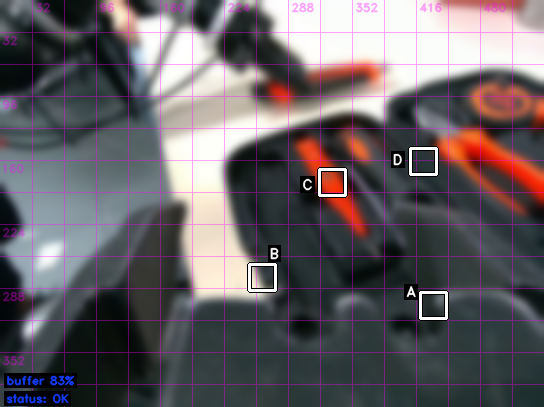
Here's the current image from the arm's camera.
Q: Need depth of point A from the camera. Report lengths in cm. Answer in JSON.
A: {"estimate_cm": 5.2}
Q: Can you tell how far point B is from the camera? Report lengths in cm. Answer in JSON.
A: {"estimate_cm": 20.7}
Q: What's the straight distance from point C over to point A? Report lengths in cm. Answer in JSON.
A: {"estimate_cm": 20.6}
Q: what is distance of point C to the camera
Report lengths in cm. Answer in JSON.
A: {"estimate_cm": 25.4}
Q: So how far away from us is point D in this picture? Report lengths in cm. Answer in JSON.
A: {"estimate_cm": 25.1}
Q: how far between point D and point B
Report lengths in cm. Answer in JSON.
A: {"estimate_cm": 14.8}
